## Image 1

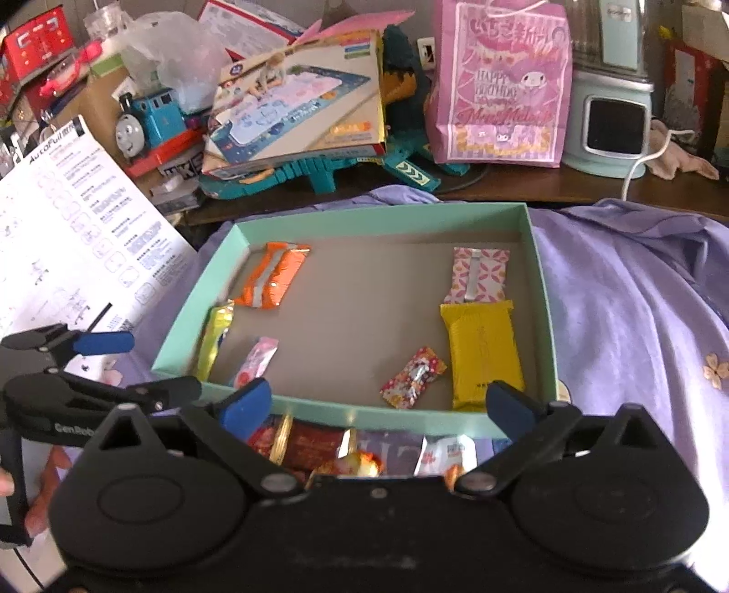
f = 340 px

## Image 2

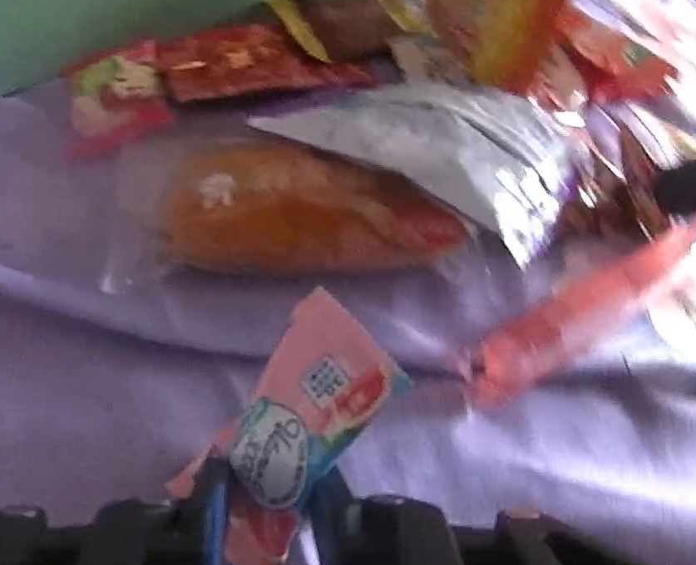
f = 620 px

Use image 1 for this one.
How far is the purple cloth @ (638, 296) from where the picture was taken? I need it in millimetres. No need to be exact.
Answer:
294
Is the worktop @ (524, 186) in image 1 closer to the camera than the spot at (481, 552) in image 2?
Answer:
Nope
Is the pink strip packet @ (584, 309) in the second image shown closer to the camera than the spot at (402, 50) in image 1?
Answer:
Yep
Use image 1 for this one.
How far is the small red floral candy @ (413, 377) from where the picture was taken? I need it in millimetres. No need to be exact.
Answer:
290
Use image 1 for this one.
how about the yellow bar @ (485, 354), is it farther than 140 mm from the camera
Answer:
Yep
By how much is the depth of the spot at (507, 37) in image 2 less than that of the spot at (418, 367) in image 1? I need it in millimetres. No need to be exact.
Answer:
73
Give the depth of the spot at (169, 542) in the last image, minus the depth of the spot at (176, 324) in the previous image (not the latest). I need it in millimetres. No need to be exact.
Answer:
-257
